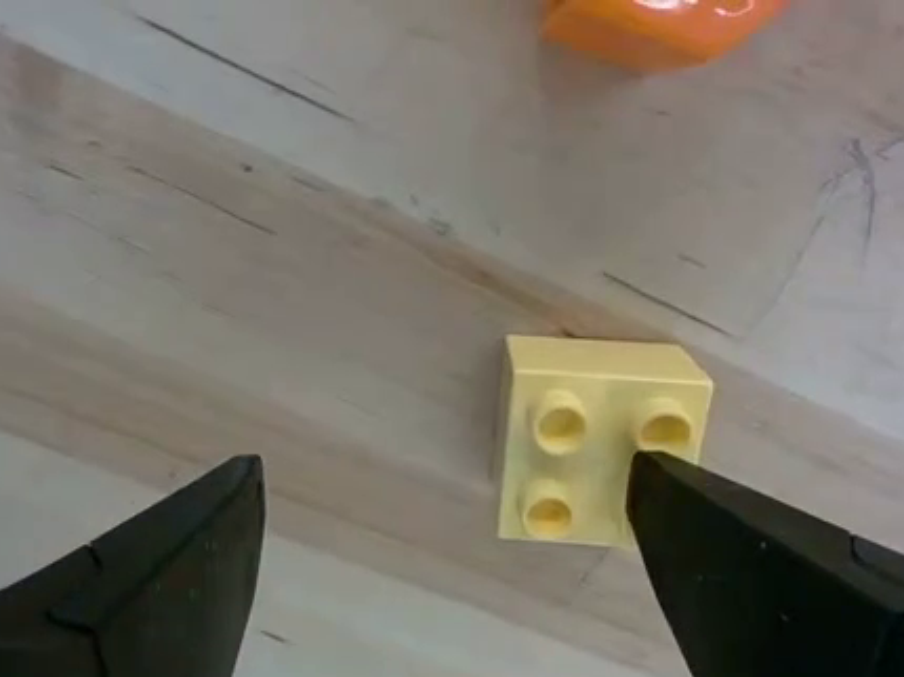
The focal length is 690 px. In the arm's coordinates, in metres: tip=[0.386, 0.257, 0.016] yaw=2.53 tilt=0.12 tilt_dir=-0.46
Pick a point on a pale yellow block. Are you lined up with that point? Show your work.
Pale yellow block: pixel (598, 440)
Spot straight below the gripper: (471, 431)
Gap right in the image ~ 0.020 m
Gap up in the image ~ 0.008 m
Image right, in the arm's axes = (cos(yaw), sin(yaw)) = (cos(2.53), sin(2.53)) = (-0.819, 0.574)
Image up, in the arm's axes = (-sin(yaw), cos(yaw)) = (-0.574, -0.819)
Move = gap right * image right + gap up * image up = 0.020 * (-0.819, 0.574) + 0.008 * (-0.574, -0.819) = (-0.021, 0.005) m
Goal = tip + move = (0.386, 0.257) + (-0.021, 0.005) = (0.365, 0.262) m
Distance to move = sqrt((-0.021)**2 + 0.005**2) = 0.022 m
Lined up (within 0.02 m)? 0.022 >= 0.02, so no
